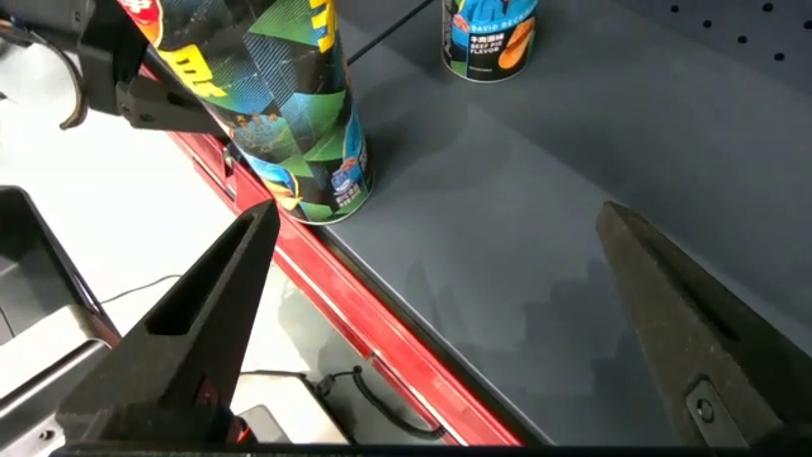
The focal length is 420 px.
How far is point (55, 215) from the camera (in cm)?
139.3
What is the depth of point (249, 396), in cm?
92.9
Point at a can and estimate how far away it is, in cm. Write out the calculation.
Position in the image: (489, 26)
Opposite edges: (443, 41), (532, 41)
Size in the image = 532 - 443 = 89 px
Actual size ≈ 5.8 cm
Distance = focal length · actual size / size in the image = 420 · 5.8 / 89 = 27.4 cm
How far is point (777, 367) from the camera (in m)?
0.070
